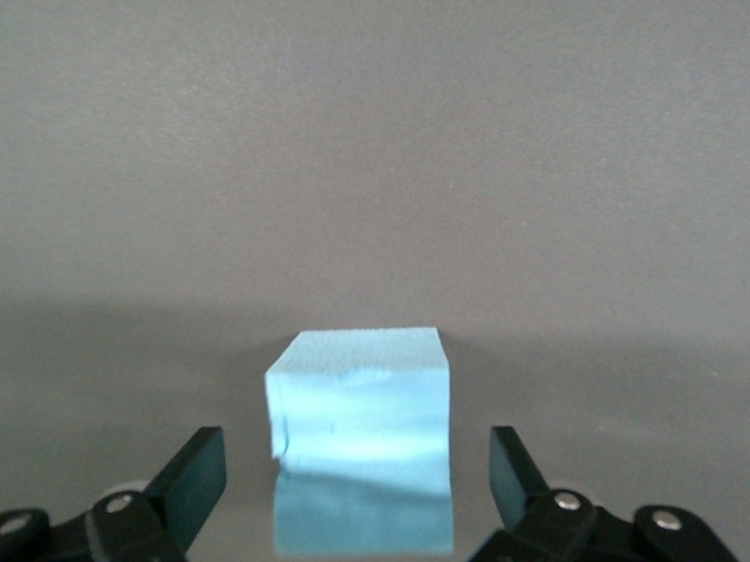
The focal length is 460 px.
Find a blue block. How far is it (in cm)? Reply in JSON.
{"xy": [360, 397], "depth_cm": 13.4}
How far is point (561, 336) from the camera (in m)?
0.193
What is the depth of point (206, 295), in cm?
19.0
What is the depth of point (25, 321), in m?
0.191
